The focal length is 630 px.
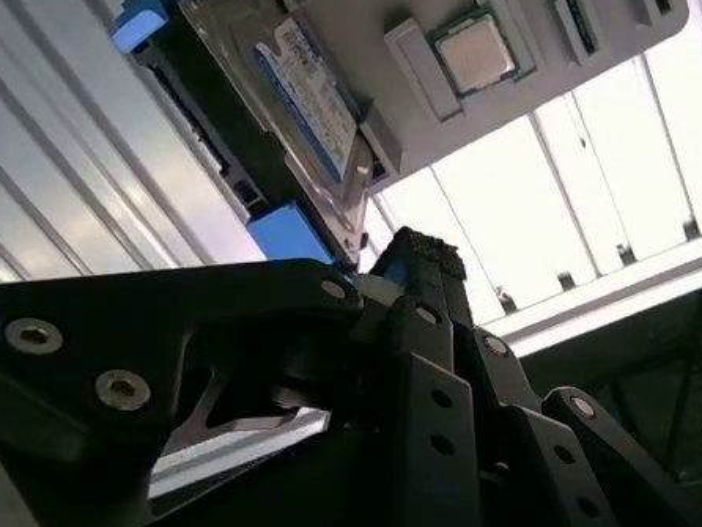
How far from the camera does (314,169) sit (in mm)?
228

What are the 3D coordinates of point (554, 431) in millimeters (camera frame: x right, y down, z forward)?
(33, 27, 97)

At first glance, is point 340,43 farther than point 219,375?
Yes

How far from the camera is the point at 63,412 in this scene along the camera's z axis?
6.7cm

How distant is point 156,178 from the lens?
38.9 cm

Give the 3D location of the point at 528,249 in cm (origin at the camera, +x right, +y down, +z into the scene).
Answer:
(11.1, -0.9, 38.9)

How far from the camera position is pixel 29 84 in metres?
0.368

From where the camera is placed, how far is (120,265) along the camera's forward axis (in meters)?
0.422

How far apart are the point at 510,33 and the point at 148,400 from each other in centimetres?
29.2

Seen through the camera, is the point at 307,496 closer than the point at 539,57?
Yes

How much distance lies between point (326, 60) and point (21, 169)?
20.6 centimetres

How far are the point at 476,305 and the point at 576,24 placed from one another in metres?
0.184

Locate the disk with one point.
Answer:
(274, 85)

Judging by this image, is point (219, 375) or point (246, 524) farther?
point (219, 375)

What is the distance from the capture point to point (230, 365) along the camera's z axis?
0.100 m

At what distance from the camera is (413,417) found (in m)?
0.083

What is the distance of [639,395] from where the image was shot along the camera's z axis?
141.7 centimetres

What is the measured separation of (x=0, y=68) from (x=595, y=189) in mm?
348
